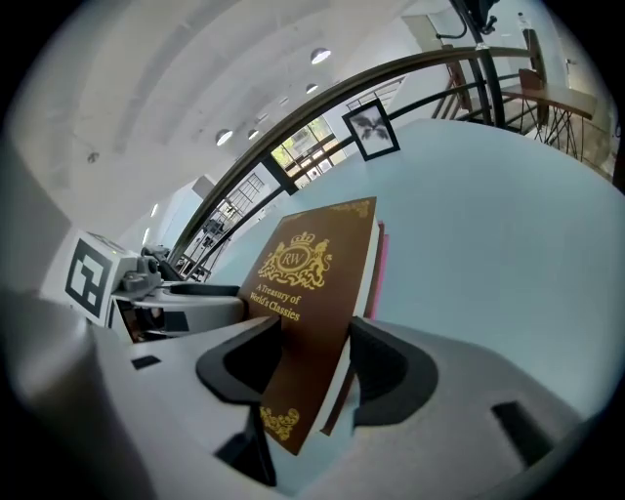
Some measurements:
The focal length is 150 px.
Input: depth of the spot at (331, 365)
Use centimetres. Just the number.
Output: 8.1
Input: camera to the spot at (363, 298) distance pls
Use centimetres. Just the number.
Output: 10.4
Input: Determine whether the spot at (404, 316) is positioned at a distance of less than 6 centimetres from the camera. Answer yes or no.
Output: no
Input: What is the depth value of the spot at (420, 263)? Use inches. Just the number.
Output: 6.0
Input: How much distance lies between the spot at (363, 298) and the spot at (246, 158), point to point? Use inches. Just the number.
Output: 29.6
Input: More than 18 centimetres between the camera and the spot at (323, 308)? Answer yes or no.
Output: no
